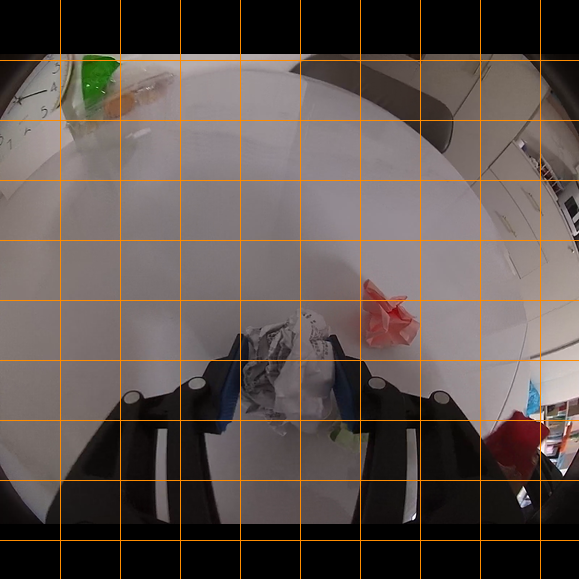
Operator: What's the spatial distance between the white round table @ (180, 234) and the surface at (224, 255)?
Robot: 3.9 centimetres
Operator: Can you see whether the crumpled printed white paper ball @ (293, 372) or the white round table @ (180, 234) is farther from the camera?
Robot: the white round table
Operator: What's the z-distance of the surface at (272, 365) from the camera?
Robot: 9.6 centimetres
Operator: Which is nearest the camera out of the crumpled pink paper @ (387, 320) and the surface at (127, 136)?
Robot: the crumpled pink paper @ (387, 320)
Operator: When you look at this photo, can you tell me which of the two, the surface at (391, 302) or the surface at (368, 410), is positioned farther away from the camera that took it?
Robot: the surface at (391, 302)
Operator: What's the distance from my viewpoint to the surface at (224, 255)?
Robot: 14.8 centimetres
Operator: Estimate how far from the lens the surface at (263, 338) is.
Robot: 11.1 centimetres
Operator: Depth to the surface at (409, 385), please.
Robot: 13.6 centimetres
